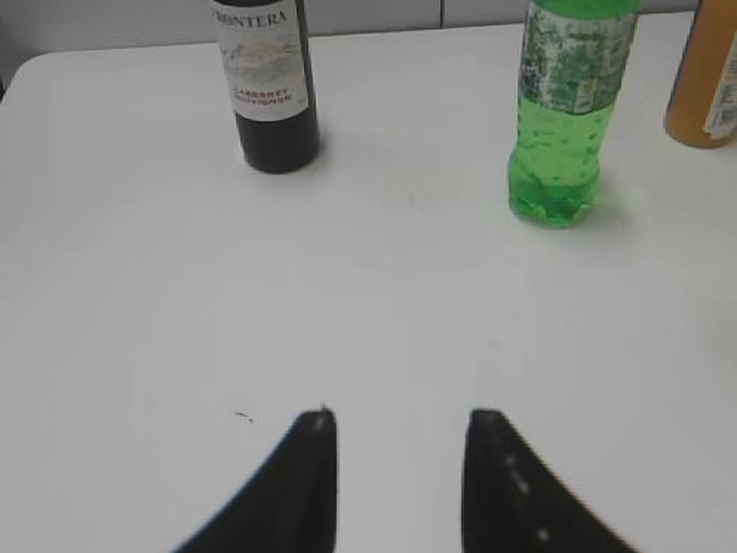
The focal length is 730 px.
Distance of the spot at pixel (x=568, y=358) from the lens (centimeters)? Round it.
43 cm.
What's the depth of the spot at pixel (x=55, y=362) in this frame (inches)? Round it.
17 in.
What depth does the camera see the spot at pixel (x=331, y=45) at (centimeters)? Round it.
69 cm.
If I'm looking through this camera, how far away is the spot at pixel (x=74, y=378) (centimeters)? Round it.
43 cm.
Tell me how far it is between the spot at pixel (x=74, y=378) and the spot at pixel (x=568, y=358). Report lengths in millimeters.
289 mm.
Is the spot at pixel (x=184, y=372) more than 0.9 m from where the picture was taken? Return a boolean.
False
